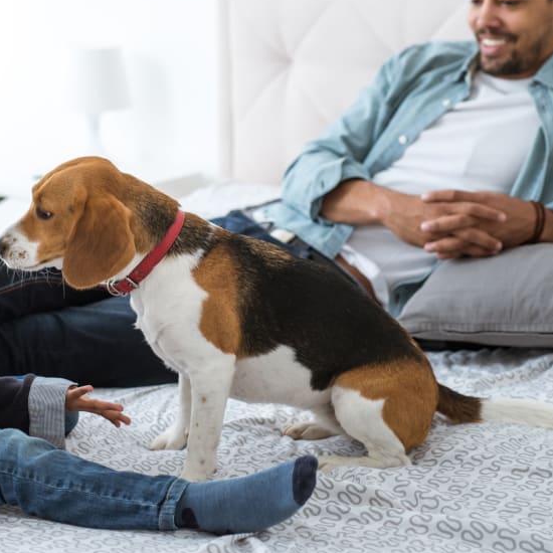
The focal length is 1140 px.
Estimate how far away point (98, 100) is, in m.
3.752
